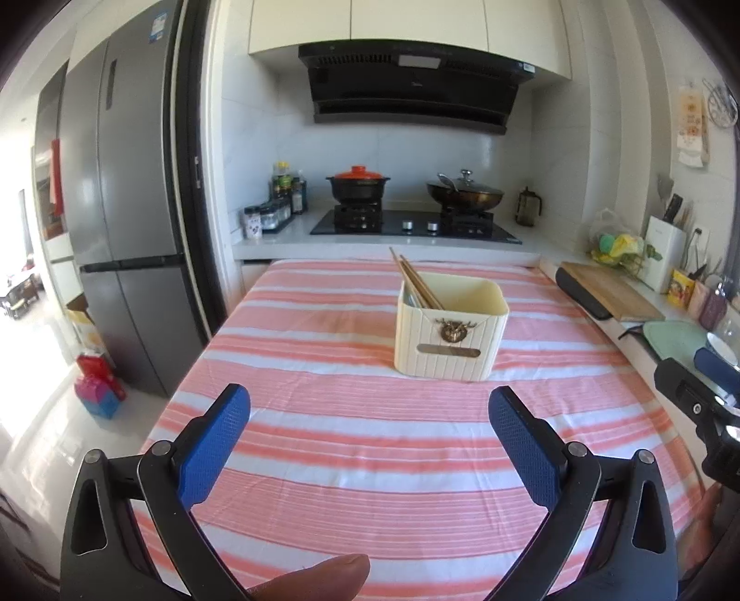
Prompt: Depth estimate for the spot at pixel (579, 232), please. In cm, please.
Response: 85.0

Prompt: How far into the scene is the spot at pixel (236, 178), counting from the camera in cm?
Response: 82.9

Prompt: how far apart the spot at pixel (579, 232) and the spot at pixel (354, 486)
In cm, please.
Response: 111.7

